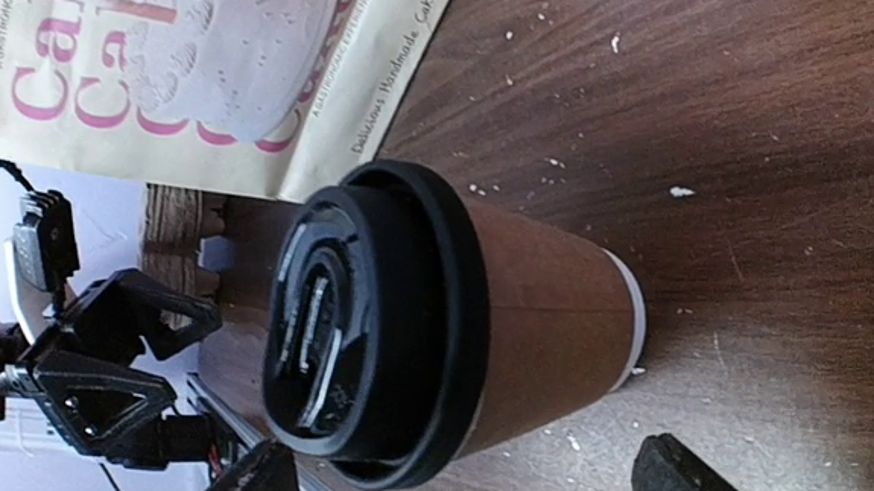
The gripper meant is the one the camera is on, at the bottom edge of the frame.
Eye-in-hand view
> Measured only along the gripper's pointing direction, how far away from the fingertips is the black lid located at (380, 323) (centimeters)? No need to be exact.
Close to 2 cm.
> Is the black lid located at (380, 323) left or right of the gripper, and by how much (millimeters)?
17 mm left to line up with the black lid located at (380, 323).
